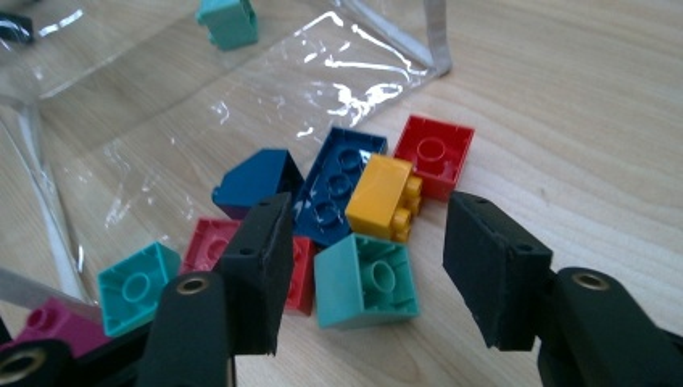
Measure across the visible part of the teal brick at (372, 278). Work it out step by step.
Actual size ≈ 4.0 cm
Edges: (317, 283), (411, 276)
Size in pixels = √((411 - 317)² + (283 - 276)²) = 94 px
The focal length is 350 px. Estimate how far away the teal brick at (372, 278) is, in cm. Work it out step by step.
Distance = focal length · actual size / size in pixels = 350 · 4.0 / 94 = 14.9 cm
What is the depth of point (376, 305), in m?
0.138
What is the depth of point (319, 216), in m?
0.169
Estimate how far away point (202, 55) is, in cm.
26.1
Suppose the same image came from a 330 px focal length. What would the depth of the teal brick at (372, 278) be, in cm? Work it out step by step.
Distance = focal length · actual size / size in pixels = 330 · 4.0 / 94 = 14.0 cm
